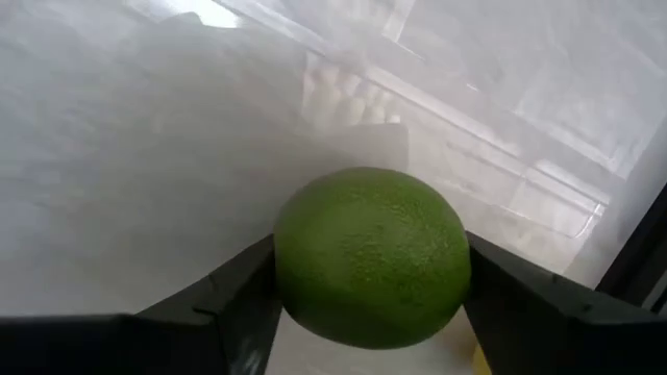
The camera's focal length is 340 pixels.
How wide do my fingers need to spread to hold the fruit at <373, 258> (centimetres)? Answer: 4.8cm
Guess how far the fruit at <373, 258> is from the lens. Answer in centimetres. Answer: Around 7.8cm.
